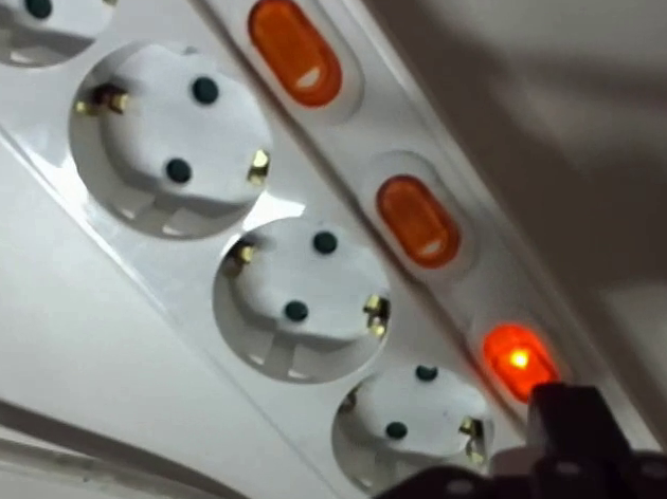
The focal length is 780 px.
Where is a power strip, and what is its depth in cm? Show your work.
Pixel: (226, 132)
Opposite edges: (139, 287), (378, 31)
Apparent size = sqrt((378 - 139)**2 + (287 - 31)**2) = 350 px
True size ~ 7.5 cm
Distance = focal length * true size / apparent size = 780 * 7.5 / 350 = 16.7 cm
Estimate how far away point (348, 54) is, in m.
0.154
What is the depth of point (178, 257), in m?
0.168
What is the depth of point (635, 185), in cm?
20.3
